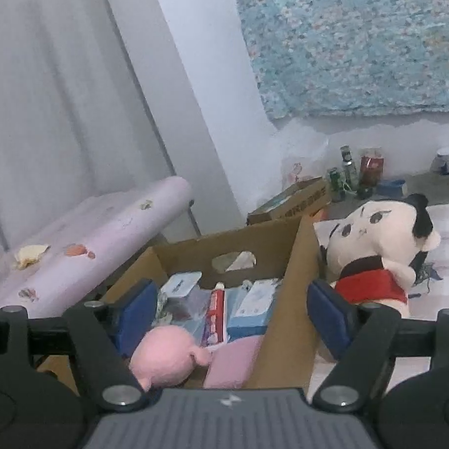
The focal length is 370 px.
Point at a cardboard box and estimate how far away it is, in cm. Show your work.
Location: (306, 197)
Edges: (257, 208), (329, 193)
Apparent span = √((329 − 257)² + (208 − 193)²) = 74 px
True span ≈ 30.7 cm
Depth = focal length × true span / apparent span = 370 × 30.7 / 74 = 153.5 cm
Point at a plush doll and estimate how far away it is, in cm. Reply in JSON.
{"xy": [374, 253], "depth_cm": 40.4}
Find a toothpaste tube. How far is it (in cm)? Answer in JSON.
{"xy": [215, 316], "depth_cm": 47.4}
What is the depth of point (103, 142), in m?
1.421
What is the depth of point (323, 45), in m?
1.596
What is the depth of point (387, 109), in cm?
156.5
